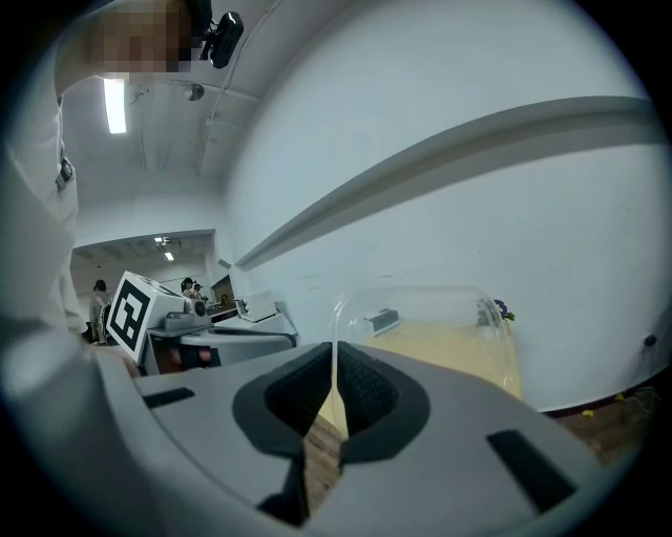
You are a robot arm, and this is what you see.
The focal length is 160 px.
Measured from the camera, the closer of point (228, 340) and point (337, 173) is point (228, 340).
In the real scene, point (458, 252) and point (240, 253) are separated by 219 cm, point to point.
When point (244, 191) and point (240, 253) are compared by camera distance, the farther is point (240, 253).
Along the camera's viewing axis, point (359, 245) is 90 cm out.
The distance from the camera to point (342, 272) is 101 cm.
